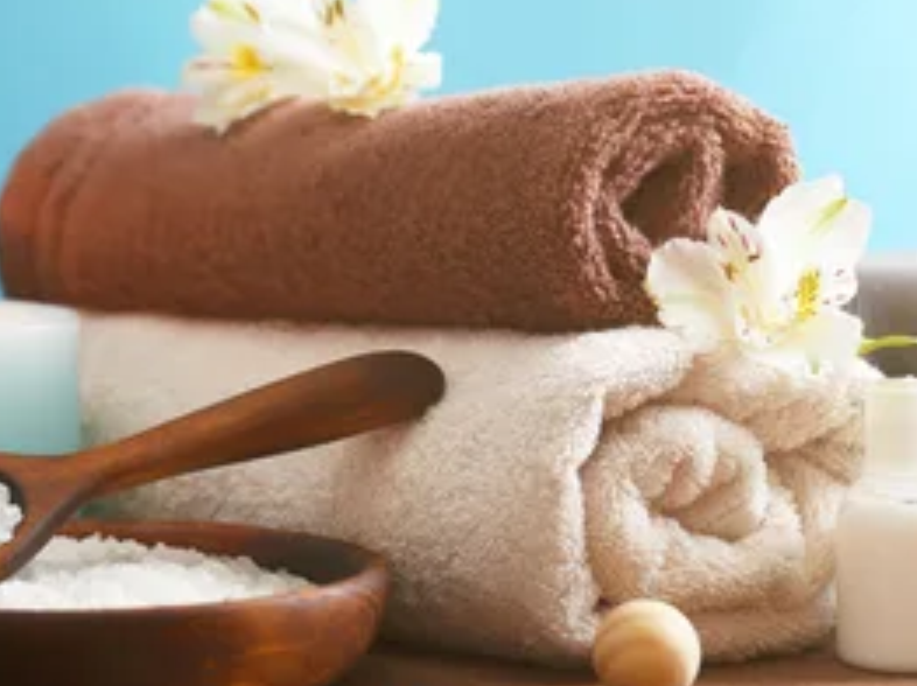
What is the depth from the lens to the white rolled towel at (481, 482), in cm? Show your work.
Opposite edges: (84, 438), (859, 458)
True size across the line of sight ≈ 26.9 cm
Size in pixels = √((859 − 84)² + (458 − 438)²) = 775 px
Focal length ≈ 2340 px
Depth = focal length × true size / size in pixels = 2340 × 26.9 / 775 = 81.2 cm
